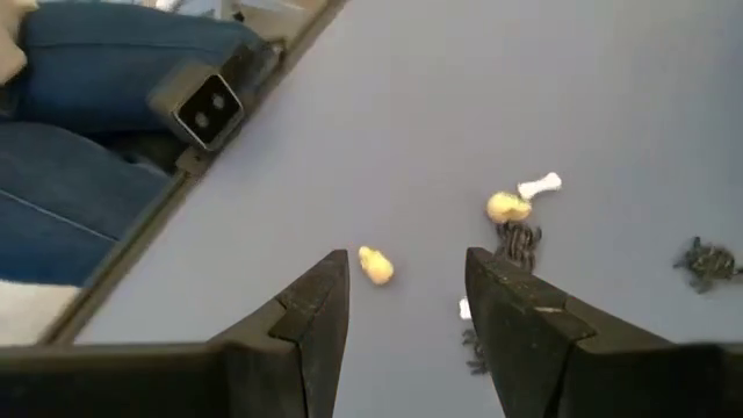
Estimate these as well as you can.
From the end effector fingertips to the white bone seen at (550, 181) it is 16.0 cm.
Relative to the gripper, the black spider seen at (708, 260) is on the right.
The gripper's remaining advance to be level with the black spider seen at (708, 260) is 7.9 cm.
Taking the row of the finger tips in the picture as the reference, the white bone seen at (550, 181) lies above it.
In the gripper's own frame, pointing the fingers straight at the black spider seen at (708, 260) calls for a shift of 16.7 cm right and 4.0 cm down.
